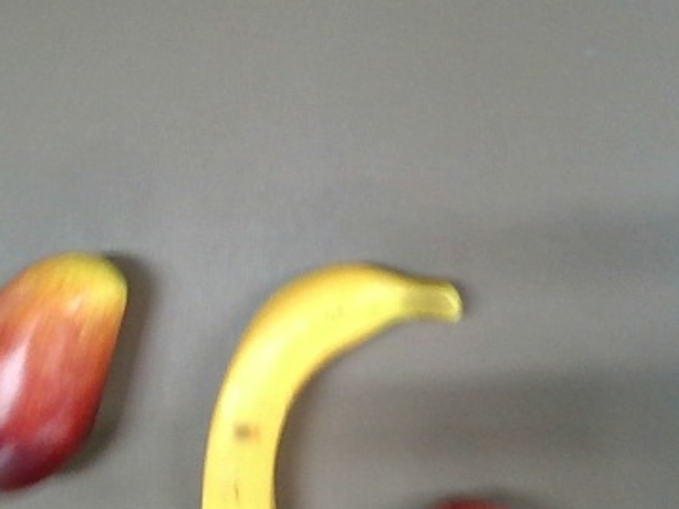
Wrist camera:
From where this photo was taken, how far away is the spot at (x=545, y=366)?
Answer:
From where the picture was taken, the spot at (x=545, y=366) is about 339 millimeters away.
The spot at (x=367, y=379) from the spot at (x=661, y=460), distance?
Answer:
The spot at (x=367, y=379) and the spot at (x=661, y=460) are 138 millimeters apart.
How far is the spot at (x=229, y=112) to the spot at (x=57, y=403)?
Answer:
The actual distance between the spot at (x=229, y=112) and the spot at (x=57, y=403) is close to 158 millimeters.
